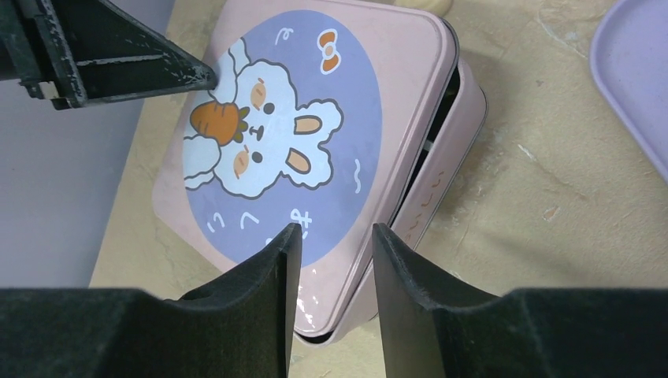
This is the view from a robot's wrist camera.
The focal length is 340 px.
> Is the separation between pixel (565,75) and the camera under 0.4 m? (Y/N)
Y
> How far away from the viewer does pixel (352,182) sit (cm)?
17.6 cm
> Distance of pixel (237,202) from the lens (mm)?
224 mm
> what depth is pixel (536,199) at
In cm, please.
19.0 cm
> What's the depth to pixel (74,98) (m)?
0.197 m
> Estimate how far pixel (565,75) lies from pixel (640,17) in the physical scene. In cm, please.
3.6 cm
